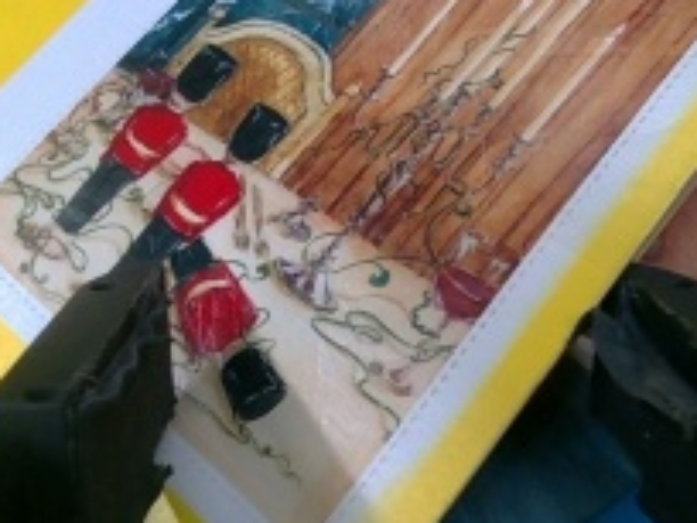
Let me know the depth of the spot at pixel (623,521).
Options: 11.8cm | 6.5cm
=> 11.8cm
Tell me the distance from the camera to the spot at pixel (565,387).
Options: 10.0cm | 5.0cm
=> 10.0cm
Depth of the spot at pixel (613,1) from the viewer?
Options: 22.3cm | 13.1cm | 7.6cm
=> 13.1cm
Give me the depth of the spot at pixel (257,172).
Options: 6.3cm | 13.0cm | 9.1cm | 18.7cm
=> 13.0cm
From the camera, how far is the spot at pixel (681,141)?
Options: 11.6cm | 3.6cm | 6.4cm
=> 11.6cm
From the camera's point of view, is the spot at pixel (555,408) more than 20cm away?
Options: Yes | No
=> No
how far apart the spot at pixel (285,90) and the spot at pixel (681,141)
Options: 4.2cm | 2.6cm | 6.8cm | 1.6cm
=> 6.8cm
